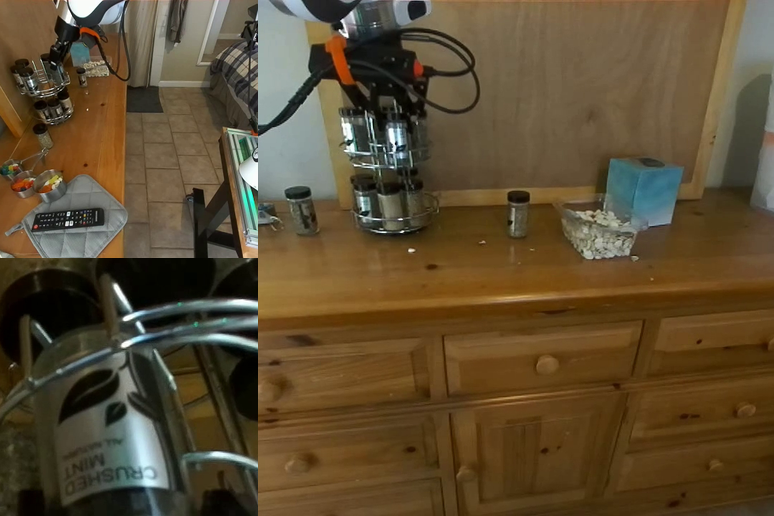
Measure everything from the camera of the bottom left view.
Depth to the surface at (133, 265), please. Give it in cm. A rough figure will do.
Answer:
23 cm
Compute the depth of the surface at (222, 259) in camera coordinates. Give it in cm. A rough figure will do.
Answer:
26 cm
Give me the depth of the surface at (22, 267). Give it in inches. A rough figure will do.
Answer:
9 in
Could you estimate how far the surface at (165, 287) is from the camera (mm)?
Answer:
231 mm
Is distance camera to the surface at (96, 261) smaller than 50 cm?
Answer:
yes
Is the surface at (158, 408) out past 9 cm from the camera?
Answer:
yes
